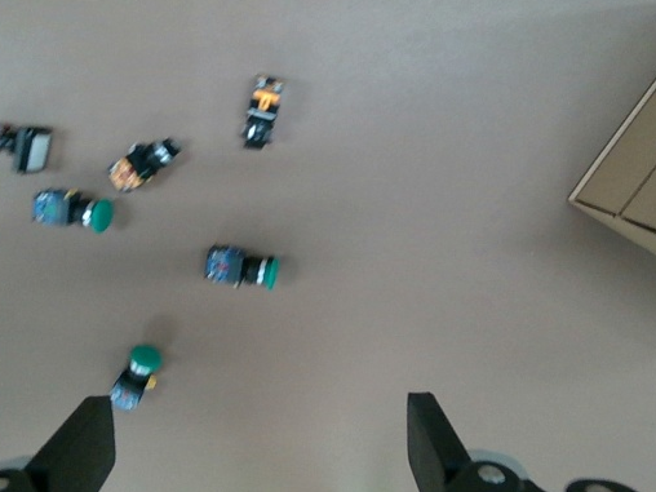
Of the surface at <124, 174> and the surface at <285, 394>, the surface at <124, 174> is higher.
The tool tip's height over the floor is 16.0 inches.
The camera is 21.6 inches above the floor.
